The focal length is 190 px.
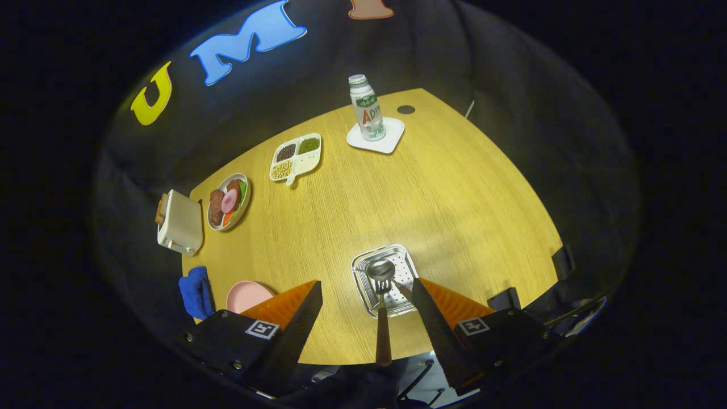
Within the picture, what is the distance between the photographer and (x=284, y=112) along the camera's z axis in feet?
1.686

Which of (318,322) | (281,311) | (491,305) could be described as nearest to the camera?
(281,311)

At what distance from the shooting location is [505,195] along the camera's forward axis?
1.022 ft

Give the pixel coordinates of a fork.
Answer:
(382,324)

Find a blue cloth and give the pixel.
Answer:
[194, 290]

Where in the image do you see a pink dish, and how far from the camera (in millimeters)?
[246,295], 323 millimeters

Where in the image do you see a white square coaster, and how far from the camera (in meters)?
[392, 139], 0.432 meters

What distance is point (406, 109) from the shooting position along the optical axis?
0.489 meters

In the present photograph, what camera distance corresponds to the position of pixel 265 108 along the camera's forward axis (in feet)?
1.524

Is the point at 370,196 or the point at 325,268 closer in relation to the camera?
the point at 325,268

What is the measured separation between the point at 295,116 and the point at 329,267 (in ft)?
1.936

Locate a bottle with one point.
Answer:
(366, 109)

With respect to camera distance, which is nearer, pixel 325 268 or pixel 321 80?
pixel 325 268

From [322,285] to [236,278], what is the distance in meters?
0.258

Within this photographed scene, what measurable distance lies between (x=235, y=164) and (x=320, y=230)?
0.538 metres

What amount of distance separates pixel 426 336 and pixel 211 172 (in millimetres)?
1014

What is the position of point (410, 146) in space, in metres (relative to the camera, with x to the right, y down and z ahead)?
(0.103, -0.181, 0.419)

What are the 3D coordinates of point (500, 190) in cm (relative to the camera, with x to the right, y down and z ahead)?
(28.0, -5.2, 31.9)

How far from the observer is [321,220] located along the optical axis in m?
0.382

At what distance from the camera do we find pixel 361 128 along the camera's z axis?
0.415 metres

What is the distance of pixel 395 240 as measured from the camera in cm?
32.9

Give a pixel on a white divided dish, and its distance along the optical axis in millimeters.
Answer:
(295, 157), 474 millimeters

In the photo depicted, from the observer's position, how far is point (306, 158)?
0.463 metres
